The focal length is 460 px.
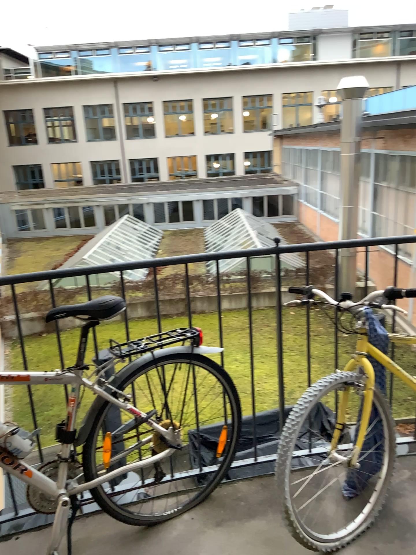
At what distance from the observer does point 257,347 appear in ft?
6.54

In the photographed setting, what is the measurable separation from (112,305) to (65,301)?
21 centimetres

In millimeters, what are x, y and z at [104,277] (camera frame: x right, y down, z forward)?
(-397, 24, 1775)

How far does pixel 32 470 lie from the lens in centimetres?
160

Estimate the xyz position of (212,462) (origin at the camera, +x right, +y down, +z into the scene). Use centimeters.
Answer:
(2, 80, 193)

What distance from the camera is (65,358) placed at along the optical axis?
5.26 feet

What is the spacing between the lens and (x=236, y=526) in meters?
1.76

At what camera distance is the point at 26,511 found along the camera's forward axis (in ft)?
5.43

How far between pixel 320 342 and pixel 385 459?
1.74 feet

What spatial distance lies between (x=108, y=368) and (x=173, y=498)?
2.23ft

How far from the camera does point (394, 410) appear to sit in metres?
1.89

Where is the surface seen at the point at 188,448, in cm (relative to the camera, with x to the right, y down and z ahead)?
(-8, 74, 193)

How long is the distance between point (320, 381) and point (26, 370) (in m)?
1.05

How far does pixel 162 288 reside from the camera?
6.03ft

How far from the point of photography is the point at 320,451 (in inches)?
78.1

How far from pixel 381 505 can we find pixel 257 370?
28.0 inches

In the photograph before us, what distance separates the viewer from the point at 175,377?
190cm

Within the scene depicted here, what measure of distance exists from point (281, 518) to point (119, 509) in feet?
2.12
